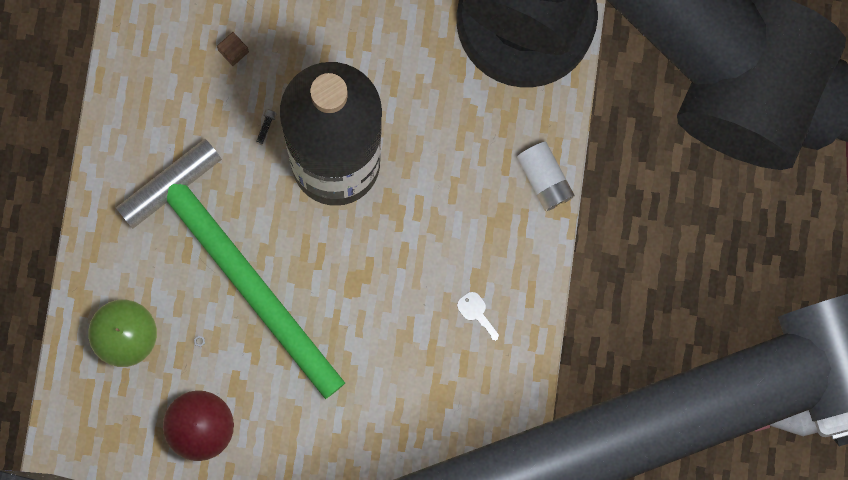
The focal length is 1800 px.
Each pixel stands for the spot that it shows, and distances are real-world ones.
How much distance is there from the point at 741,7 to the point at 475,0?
0.844ft

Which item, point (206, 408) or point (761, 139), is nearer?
point (761, 139)

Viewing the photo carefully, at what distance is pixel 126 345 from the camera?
1694mm

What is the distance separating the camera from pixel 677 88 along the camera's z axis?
273.7 centimetres

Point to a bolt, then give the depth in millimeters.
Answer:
[266,125], 1776 millimeters

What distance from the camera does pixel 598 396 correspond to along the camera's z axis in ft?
8.747

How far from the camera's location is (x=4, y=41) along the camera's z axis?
2.716 meters

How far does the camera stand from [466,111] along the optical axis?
5.884 feet

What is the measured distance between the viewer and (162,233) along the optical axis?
1767 mm

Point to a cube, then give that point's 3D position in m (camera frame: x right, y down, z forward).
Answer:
[232, 49], at (-0.188, -0.187, 1.773)

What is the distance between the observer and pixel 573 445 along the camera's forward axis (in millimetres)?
1251

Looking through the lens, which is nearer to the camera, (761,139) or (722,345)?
(761,139)

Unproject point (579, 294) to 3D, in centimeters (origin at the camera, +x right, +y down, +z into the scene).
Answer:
(23.2, 8.1, 268.7)

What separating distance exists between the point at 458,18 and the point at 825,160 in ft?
3.664

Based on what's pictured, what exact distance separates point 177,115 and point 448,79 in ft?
0.890

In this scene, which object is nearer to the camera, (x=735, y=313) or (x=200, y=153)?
(x=200, y=153)

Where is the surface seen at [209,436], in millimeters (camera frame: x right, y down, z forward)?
(-200, 183, 1678)

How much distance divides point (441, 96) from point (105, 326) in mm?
401

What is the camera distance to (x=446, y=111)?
1793mm
